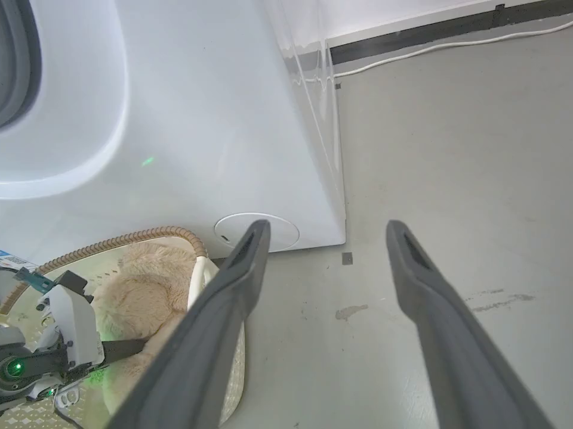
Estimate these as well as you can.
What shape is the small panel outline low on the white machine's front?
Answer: An oval
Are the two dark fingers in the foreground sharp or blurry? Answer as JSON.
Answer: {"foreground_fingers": "blurry"}
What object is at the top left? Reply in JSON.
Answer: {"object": "washing machine"}
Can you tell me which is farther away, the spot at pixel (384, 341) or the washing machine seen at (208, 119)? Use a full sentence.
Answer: Of the two, the spot at pixel (384, 341) and the washing machine seen at (208, 119), the farther is the spot at pixel (384, 341).
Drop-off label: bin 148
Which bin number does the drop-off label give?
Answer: Bin 148
